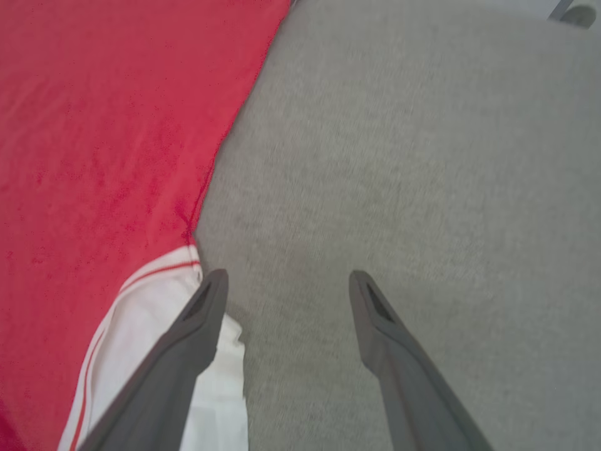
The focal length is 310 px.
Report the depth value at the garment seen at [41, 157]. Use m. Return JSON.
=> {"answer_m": 0.214}
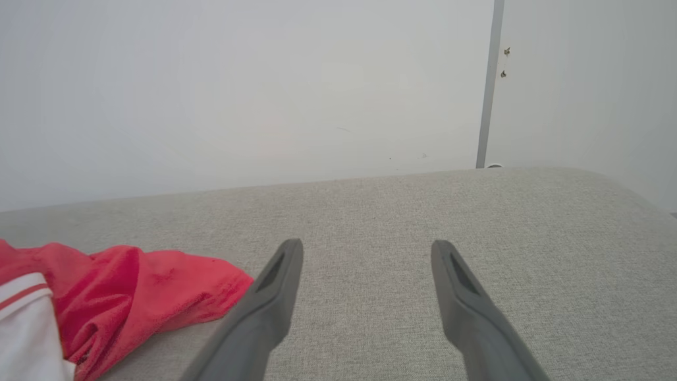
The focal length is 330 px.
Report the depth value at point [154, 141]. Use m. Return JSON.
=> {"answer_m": 0.594}
